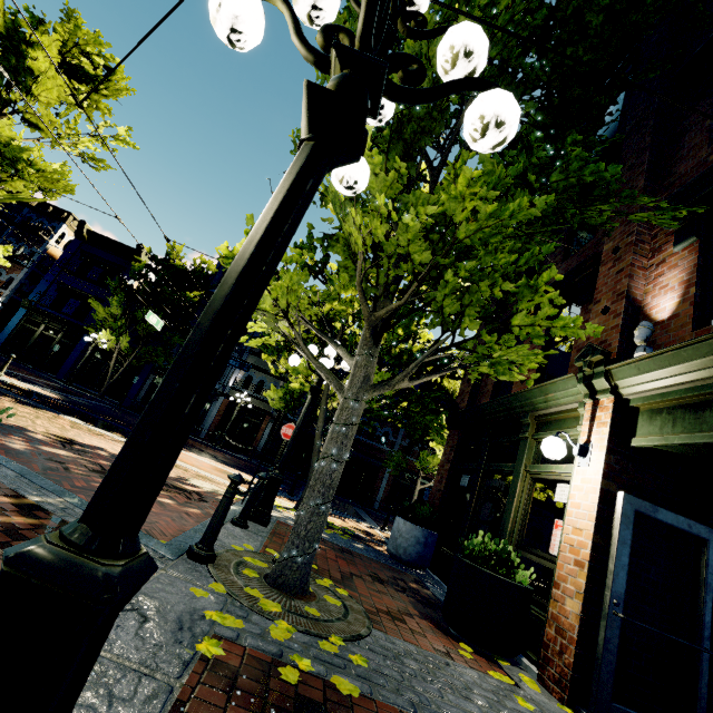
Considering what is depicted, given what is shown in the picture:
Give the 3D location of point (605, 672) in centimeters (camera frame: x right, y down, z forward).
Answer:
(247, 313, 353)

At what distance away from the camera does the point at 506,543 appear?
482 cm

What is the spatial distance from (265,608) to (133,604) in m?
1.13

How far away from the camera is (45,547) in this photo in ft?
2.91

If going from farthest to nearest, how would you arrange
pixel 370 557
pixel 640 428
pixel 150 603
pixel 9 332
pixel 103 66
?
pixel 9 332 > pixel 103 66 > pixel 370 557 > pixel 640 428 > pixel 150 603

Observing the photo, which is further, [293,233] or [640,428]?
[640,428]

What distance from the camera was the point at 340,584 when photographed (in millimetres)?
4801

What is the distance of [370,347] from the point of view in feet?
14.6

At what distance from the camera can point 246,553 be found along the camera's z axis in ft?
14.3

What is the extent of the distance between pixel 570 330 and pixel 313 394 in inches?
185

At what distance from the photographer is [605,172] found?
14.2 feet

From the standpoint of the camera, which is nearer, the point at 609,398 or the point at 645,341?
the point at 645,341

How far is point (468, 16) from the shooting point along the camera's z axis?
9.50 ft

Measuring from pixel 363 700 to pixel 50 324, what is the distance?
32.9 m

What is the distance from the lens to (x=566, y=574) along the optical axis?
14.1ft

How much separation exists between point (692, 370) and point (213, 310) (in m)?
4.84

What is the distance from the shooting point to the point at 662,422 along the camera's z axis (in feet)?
13.5

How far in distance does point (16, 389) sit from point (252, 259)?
15147 millimetres

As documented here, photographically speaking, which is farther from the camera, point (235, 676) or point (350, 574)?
point (350, 574)

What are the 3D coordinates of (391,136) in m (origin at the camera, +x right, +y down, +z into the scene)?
(0.41, -2.57, 4.17)

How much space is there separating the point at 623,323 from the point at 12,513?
714 cm

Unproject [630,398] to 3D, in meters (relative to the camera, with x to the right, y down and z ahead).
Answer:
(3.53, 0.54, 4.61)

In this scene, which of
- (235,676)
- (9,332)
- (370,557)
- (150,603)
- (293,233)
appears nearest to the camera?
(293,233)
